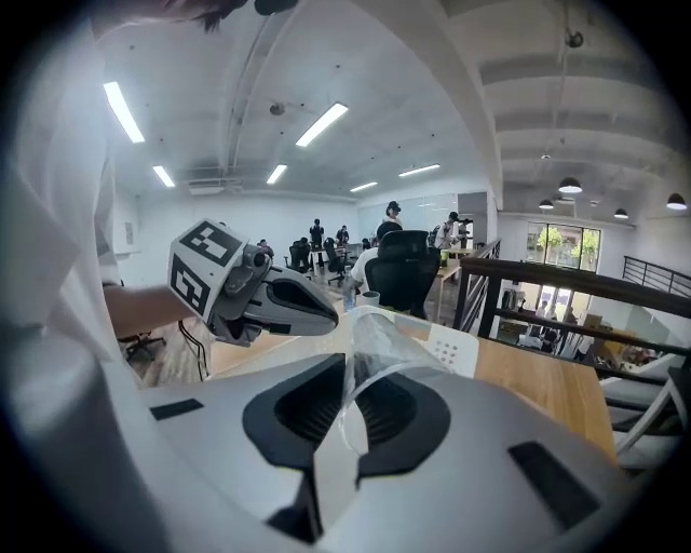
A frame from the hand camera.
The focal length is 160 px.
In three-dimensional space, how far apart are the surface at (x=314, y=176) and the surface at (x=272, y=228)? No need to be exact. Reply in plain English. 2.4m
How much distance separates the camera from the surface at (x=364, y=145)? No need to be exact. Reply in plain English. Its depth is about 3.7m.
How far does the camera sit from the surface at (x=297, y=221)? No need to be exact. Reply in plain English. Roughly 5.4m from the viewpoint.
